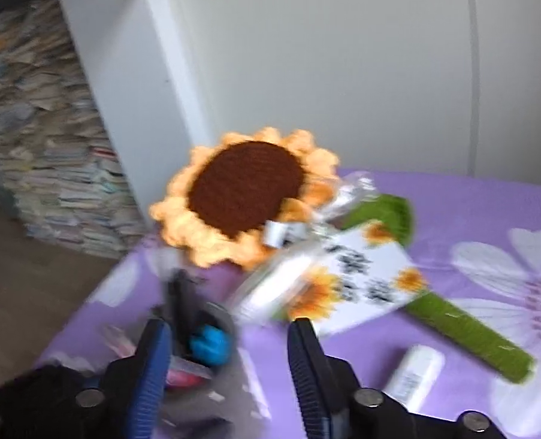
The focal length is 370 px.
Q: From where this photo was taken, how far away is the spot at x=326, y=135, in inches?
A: Around 27.2 inches.
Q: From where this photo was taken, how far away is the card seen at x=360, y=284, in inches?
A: Around 11.3 inches.
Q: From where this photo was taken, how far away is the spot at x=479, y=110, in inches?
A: Around 21.6 inches.
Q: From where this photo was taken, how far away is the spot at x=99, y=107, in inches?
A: Around 29.6 inches.
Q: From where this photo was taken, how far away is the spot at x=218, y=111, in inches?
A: Around 29.2 inches.
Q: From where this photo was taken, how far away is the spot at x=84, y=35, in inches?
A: Around 25.2 inches.
